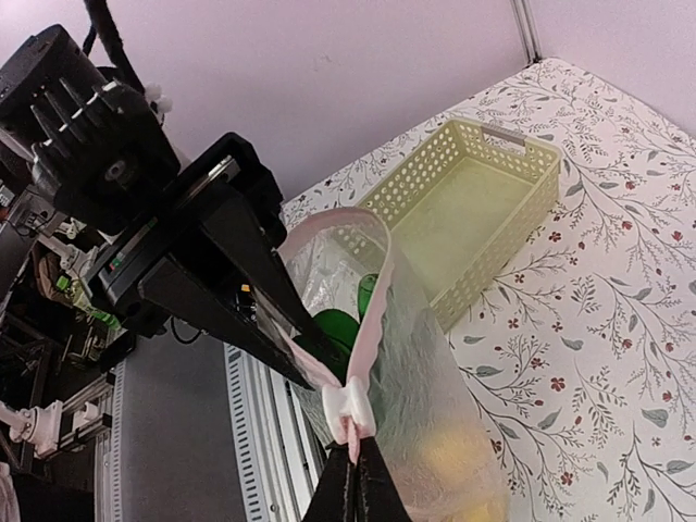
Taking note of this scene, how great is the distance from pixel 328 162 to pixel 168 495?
72.6cm

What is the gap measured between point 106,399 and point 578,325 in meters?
0.95

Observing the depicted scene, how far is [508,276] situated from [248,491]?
458 mm

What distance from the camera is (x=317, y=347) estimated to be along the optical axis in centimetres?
14.5

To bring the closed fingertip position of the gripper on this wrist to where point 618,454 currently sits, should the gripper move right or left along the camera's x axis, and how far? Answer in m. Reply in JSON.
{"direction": "right", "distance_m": 0.269}

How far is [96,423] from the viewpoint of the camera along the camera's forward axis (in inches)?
25.95

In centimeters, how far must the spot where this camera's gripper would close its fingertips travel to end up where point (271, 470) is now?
43.1

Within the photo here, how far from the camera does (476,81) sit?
73.7cm

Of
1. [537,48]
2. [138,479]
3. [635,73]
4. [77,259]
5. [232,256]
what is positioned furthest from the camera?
[77,259]

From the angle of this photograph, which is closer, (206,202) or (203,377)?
(206,202)

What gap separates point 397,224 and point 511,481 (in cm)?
40.6

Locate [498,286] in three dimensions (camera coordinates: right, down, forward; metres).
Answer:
(0.189, 0.035, 0.446)

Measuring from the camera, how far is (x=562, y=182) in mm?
480

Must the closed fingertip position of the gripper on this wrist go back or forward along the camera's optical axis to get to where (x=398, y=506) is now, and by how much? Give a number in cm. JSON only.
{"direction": "back", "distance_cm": 3.3}

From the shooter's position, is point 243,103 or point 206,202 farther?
point 243,103

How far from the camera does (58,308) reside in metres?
2.85

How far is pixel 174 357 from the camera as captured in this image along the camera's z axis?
67.3 cm

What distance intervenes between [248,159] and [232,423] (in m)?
0.48

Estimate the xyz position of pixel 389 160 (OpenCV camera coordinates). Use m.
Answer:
(0.077, -0.190, 0.696)

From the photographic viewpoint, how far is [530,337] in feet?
1.28

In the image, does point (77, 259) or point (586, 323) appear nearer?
point (586, 323)

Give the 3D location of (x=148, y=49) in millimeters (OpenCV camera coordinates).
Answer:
(-357, -372, 518)

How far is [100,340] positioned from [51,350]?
0.91m

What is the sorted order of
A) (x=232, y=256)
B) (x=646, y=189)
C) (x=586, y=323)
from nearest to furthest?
1. (x=232, y=256)
2. (x=586, y=323)
3. (x=646, y=189)

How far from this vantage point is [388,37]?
2.067ft

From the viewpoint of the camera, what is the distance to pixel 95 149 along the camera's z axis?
0.239 feet

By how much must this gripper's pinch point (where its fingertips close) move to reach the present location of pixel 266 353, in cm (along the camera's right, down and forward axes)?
(-3.5, -1.4, 5.2)
